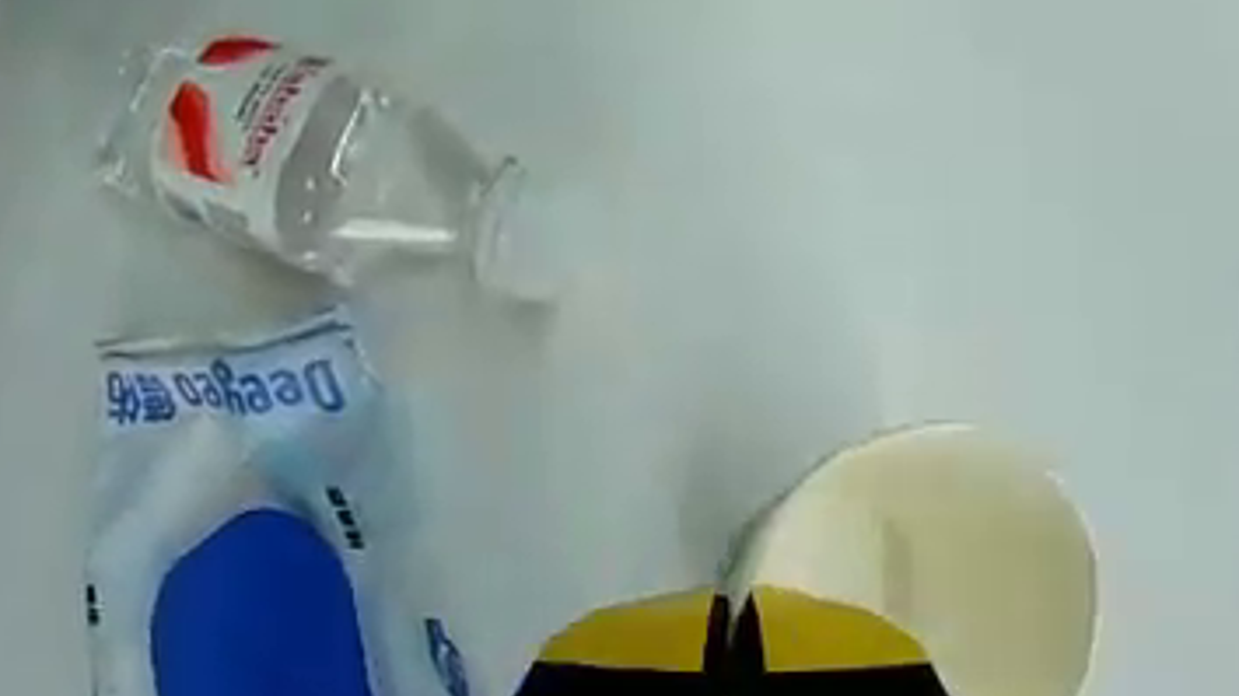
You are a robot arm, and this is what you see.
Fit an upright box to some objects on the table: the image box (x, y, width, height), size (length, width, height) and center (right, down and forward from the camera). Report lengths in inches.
- clear plastic bottle: [102, 35, 458, 266], [5.3, 1.9, 2.2], [-3.4, -1.7, 7.3] in

